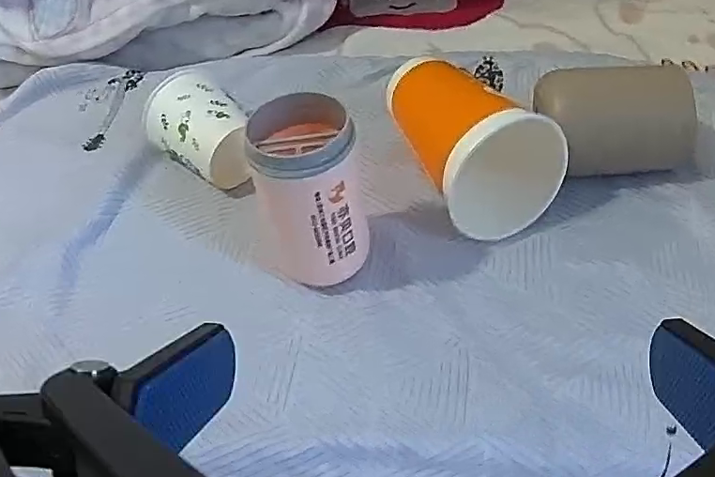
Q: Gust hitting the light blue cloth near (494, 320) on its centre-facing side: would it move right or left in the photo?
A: right
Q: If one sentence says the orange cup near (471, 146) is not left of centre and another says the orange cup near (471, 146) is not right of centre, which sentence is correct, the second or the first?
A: the first
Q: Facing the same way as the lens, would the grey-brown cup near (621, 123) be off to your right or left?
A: right
